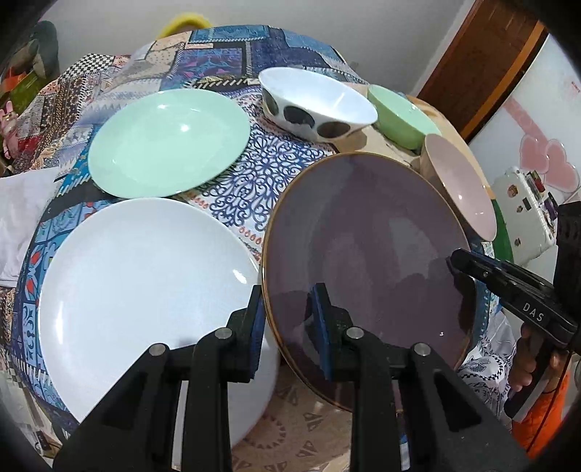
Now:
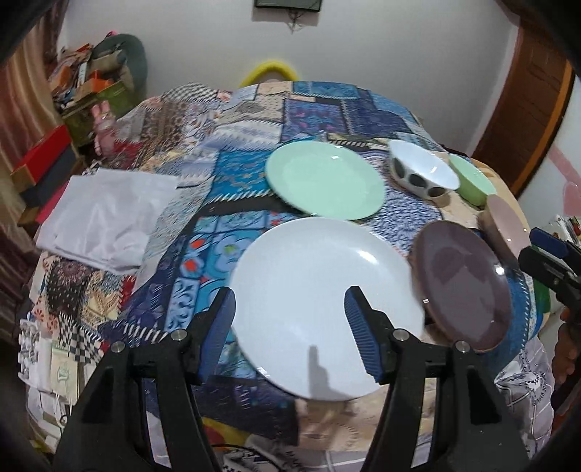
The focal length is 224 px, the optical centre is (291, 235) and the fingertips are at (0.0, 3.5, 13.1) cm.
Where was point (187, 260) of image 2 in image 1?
[29, 280]
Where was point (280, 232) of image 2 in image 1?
[78, 234]
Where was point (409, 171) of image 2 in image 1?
[283, 103]
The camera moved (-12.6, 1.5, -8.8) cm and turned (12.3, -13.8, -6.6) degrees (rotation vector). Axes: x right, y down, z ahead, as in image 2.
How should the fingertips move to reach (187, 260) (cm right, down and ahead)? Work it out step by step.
Same point in image 1: (29, 280)
Lens distortion: too large to triangulate
Estimated depth ≈ 23.7 cm
Right of the camera ≈ -11.9 cm
Down from the camera ≈ 2.9 cm
From the fingertips = (right, down, depth) - fingertips = (-11.9, 2.9, 23.7) - (0.0, 3.5, 13.1) = (-11.9, -0.6, 10.6) cm
If I closed now, would that point be between the fingertips? no
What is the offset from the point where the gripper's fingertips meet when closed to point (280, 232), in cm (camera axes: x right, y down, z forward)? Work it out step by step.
Same point in image 1: (78, 234)
Lens distortion: too large to triangulate
Estimated depth ≈ 24.1 cm
Right of the camera = (x - centre x) · depth / focal length = (280 - 291) · 24.1 / 224 = -1.2 cm
Down from the camera = (y - centre y) · depth / focal length = (232 - 235) · 24.1 / 224 = -0.3 cm
From the fingertips = (right, down, depth) - fingertips = (-1.2, -0.3, 24.1) - (0.0, 3.5, 13.1) = (-1.2, -3.8, 11.0) cm
If I closed now, would that point be between the fingertips? no
